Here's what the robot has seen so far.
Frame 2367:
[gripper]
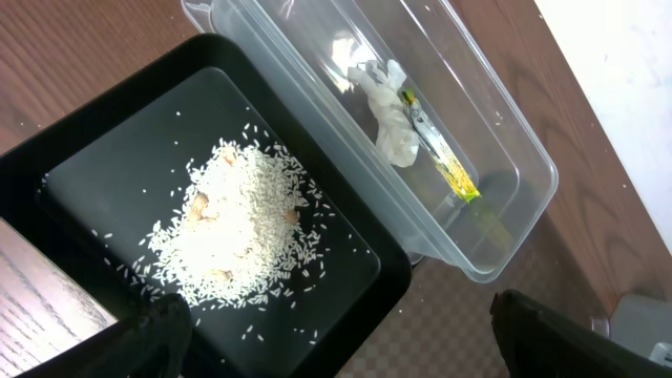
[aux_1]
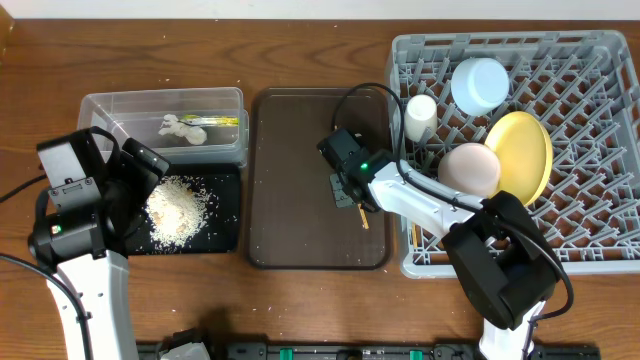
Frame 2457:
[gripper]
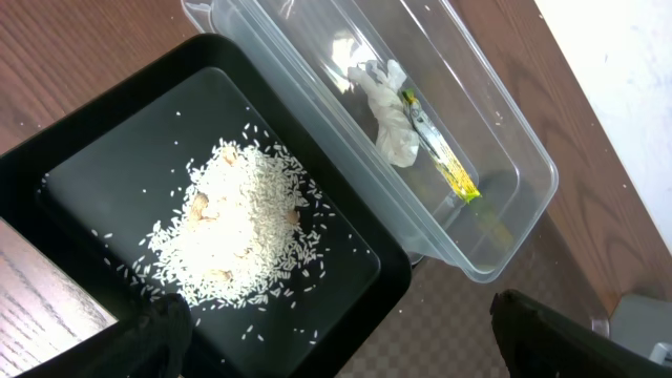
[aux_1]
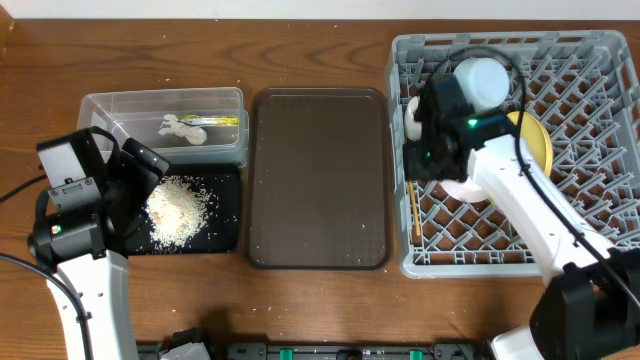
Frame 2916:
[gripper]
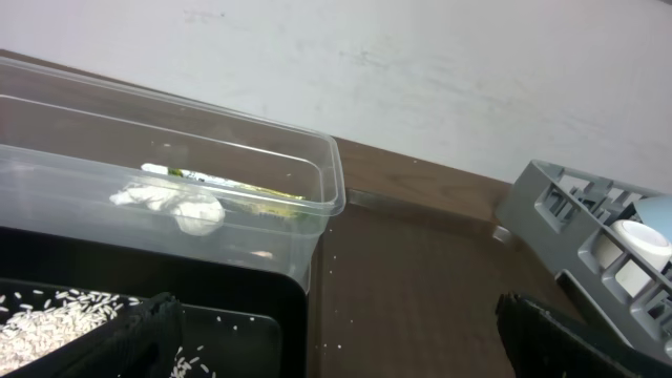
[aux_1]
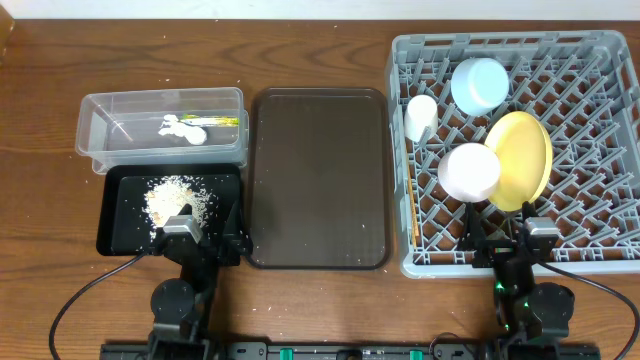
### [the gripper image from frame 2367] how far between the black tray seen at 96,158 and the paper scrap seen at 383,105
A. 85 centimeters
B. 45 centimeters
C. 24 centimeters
C

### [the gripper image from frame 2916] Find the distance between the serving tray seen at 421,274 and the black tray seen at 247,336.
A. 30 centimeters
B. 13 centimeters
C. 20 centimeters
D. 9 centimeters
C

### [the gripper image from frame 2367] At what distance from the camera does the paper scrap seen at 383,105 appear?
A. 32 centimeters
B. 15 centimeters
A

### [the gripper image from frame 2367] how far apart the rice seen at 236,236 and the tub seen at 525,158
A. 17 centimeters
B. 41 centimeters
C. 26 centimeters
C

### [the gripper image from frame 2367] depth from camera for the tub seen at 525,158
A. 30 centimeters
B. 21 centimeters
A

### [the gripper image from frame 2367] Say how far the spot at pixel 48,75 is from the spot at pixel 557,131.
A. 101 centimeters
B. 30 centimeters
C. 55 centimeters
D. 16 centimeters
C

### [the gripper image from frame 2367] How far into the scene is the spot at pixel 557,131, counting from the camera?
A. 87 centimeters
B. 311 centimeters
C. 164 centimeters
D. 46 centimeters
D

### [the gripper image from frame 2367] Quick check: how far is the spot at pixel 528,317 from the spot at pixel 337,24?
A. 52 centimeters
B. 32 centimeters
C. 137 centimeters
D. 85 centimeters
B

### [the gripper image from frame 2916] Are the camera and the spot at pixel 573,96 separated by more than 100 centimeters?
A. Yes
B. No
B

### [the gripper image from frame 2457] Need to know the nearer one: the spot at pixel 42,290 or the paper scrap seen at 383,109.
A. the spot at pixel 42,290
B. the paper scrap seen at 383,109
A

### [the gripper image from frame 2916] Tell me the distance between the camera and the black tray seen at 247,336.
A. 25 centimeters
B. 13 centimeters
A

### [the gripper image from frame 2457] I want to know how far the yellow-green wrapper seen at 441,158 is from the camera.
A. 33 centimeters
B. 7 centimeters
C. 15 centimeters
A

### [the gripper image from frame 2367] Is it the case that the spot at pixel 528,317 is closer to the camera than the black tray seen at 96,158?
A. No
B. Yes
B

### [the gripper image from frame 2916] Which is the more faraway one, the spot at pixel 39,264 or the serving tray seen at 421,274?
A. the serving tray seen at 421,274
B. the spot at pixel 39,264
A

